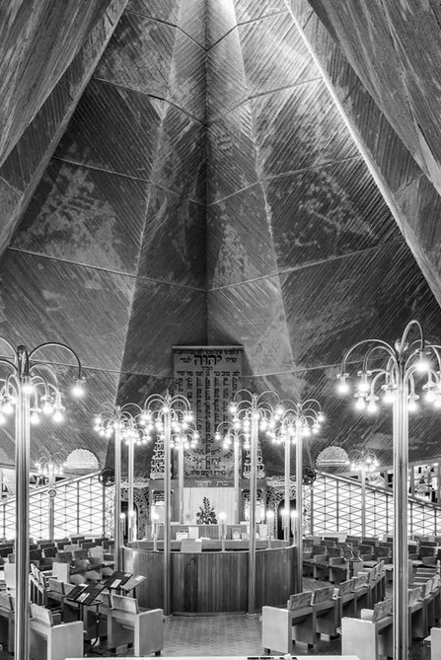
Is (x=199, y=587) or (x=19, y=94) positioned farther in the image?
(x=199, y=587)

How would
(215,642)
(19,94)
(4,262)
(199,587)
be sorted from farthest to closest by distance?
(4,262), (199,587), (215,642), (19,94)

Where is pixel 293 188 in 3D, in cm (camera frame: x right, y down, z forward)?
(225, -428, 1960)

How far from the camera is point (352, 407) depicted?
2304 cm

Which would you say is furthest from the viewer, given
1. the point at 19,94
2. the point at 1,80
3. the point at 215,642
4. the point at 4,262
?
the point at 4,262

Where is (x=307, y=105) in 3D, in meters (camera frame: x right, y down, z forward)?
(2.45, -6.27, 18.20)

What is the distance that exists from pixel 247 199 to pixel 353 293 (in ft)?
15.6

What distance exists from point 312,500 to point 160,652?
1681 centimetres

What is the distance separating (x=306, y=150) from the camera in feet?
61.8

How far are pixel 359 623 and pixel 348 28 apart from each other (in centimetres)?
810

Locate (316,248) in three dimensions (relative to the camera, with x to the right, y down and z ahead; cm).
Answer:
(309, -257, 2029)

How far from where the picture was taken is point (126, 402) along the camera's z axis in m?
23.8

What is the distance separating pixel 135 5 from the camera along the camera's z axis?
17.3 metres

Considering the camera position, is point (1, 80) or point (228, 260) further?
point (228, 260)

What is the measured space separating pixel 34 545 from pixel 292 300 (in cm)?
1151

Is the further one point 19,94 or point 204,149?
point 204,149

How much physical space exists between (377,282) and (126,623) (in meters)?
14.6

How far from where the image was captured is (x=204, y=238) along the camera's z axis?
2267 centimetres

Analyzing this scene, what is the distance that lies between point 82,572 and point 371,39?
11937 millimetres

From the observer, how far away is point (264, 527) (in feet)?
72.3

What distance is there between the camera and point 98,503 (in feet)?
82.7

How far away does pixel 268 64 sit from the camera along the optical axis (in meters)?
18.4

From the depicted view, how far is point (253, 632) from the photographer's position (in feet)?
36.6
